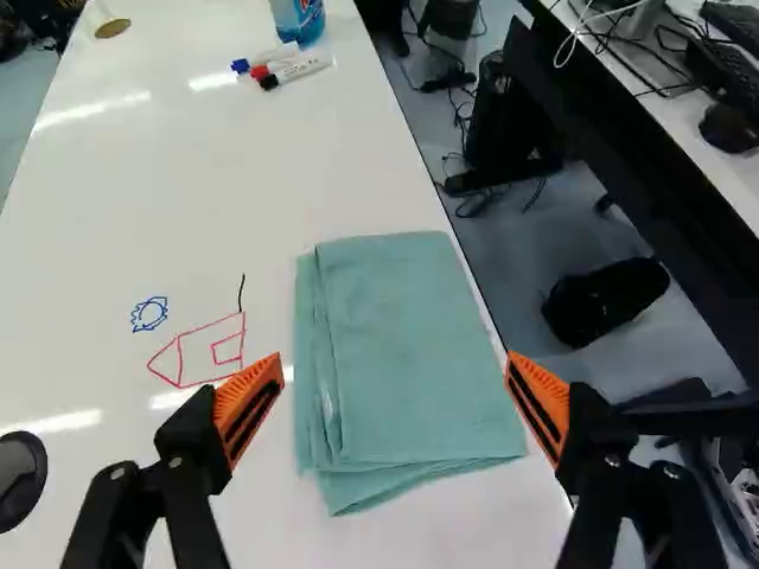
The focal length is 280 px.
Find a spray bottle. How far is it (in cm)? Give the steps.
Location: (299, 19)
Edge pixels: (275, 23), (325, 23)
Size in the image = 325 - 275 = 50 px
Actual size ~ 8.7 cm
Distance = focal length * actual size / size in the image = 280 * 8.7 / 50 = 48.7 cm
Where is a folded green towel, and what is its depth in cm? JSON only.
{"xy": [397, 308], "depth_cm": 29.3}
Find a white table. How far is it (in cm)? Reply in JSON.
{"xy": [178, 154], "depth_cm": 40.6}
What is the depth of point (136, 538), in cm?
9.5
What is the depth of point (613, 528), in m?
0.083
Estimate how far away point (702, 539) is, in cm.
7.5
